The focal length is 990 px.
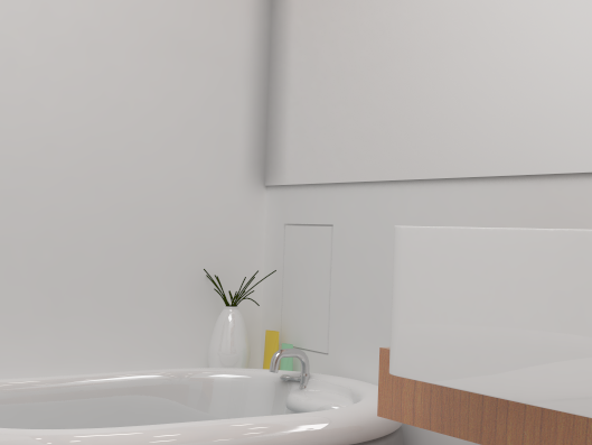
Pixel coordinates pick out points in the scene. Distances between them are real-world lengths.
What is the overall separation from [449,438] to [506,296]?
98 cm

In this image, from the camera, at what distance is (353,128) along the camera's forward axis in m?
2.49

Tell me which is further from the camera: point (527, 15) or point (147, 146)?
point (147, 146)

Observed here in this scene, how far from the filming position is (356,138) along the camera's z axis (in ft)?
8.12

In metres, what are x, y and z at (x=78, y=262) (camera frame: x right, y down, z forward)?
(-0.55, 0.10, 2.57)

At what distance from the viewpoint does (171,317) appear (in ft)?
8.87

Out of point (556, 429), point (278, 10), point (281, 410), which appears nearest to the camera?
point (556, 429)

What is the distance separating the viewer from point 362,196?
2461mm

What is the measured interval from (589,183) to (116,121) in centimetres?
129

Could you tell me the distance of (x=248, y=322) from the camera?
2.83 meters

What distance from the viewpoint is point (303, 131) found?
268cm

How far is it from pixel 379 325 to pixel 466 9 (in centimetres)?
77

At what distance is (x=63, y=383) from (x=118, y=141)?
2.16 ft

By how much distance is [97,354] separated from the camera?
102 inches

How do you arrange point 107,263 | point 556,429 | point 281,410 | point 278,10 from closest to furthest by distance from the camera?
point 556,429
point 281,410
point 107,263
point 278,10

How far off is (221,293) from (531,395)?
1.56m

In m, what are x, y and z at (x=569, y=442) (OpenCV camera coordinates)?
(0.39, 0.31, 1.40)

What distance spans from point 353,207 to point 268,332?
1.56 feet

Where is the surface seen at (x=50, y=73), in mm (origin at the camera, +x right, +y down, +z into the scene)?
(-607, -371, 2525)

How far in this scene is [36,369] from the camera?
99.0 inches

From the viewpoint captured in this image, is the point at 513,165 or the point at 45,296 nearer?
the point at 513,165

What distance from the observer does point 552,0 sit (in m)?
1.92
